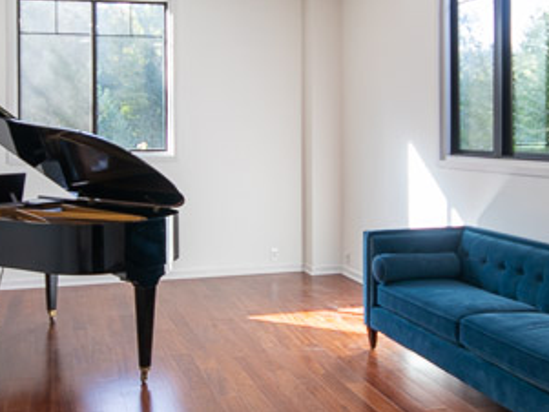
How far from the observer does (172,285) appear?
7.31 metres

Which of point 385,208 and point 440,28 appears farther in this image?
point 385,208

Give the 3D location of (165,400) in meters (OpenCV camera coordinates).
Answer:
(-0.55, 0.98, 4.20)

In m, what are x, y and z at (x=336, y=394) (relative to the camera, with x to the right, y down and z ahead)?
(0.32, 0.97, 4.23)

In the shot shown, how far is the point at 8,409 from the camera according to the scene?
414 centimetres

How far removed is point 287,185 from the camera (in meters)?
7.86

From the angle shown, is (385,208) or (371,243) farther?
(385,208)

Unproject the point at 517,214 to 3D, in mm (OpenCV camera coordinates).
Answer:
(1441, 49, 4777)

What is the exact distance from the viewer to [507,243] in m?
4.54

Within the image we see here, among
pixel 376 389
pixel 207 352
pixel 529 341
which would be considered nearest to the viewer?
pixel 529 341

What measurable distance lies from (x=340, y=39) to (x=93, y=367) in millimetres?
4099

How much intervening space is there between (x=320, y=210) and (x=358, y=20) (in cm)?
180

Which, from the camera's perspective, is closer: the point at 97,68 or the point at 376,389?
the point at 376,389

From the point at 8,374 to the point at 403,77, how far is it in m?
3.54

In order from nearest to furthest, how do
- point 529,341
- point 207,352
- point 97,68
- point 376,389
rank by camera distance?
point 529,341, point 376,389, point 207,352, point 97,68

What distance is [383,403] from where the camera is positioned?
13.4 ft

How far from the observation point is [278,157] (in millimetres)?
7827

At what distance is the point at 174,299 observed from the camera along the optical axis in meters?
6.70

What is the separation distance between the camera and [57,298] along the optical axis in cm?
660

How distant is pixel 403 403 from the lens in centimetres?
407

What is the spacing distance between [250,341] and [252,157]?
2792mm

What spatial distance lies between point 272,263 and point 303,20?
235 centimetres

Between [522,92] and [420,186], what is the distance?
136 cm
